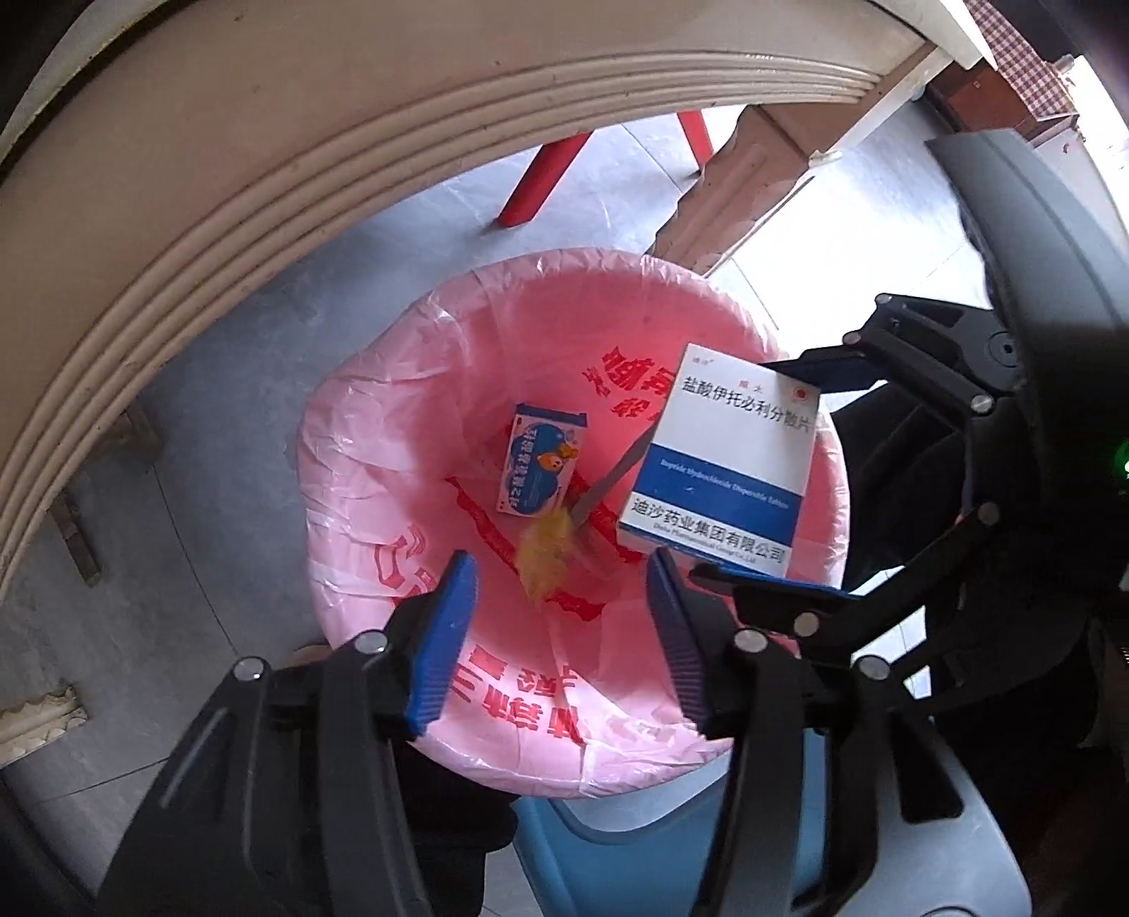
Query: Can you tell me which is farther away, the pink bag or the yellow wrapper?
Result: The yellow wrapper
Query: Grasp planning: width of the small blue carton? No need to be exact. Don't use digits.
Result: Six centimetres
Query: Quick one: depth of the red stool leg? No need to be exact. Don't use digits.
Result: Forty centimetres
